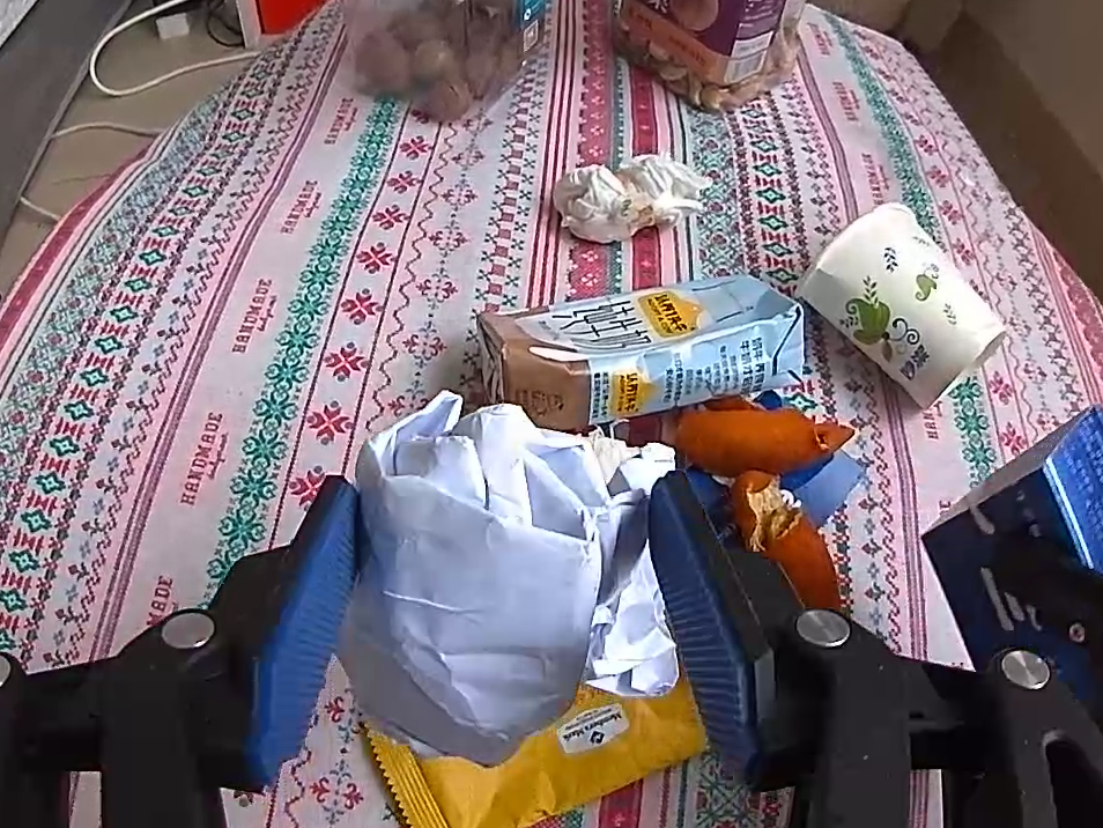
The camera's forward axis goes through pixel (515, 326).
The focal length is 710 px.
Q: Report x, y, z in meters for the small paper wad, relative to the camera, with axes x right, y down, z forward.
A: (0.057, -0.055, 0.316)
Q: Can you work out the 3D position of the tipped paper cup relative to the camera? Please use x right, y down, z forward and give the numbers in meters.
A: (0.168, -0.005, 0.267)
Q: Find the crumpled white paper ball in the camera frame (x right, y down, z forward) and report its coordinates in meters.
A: (-0.003, 0.042, 0.103)
